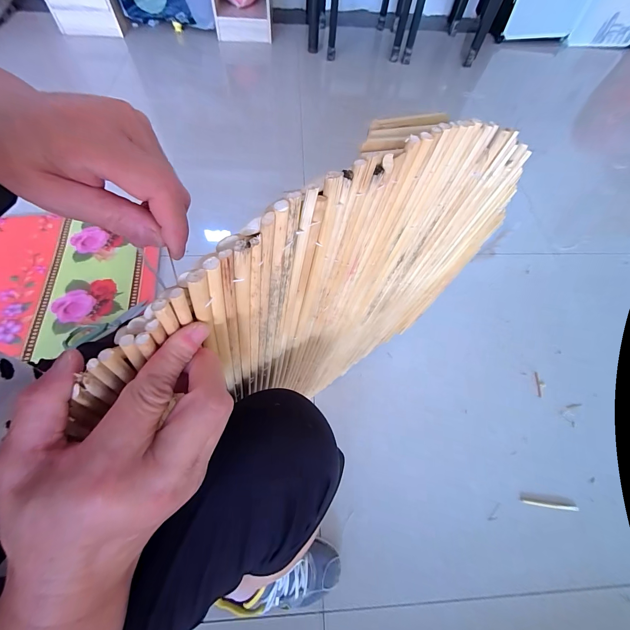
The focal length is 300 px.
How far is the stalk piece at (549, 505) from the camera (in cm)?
61.5
